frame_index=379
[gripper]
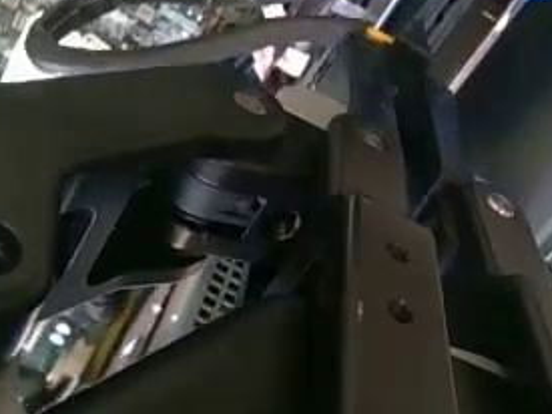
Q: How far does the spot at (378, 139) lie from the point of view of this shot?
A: 126 mm
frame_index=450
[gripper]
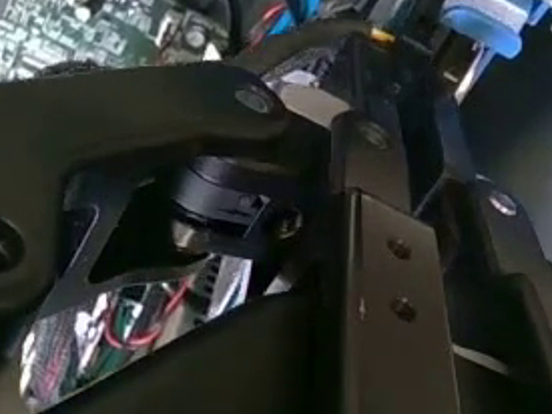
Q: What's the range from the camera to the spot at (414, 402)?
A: 75 mm
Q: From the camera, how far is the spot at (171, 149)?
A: 99 mm
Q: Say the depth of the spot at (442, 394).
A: 77 mm
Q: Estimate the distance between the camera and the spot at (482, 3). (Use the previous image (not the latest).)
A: 174 mm
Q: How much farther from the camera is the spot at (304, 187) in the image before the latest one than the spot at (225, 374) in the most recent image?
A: 33 mm
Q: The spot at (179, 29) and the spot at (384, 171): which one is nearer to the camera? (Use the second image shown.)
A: The spot at (384, 171)
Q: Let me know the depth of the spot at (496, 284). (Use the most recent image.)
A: 105 mm
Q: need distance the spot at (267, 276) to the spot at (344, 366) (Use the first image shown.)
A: 40 mm
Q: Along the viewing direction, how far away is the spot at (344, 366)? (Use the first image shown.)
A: 75 mm
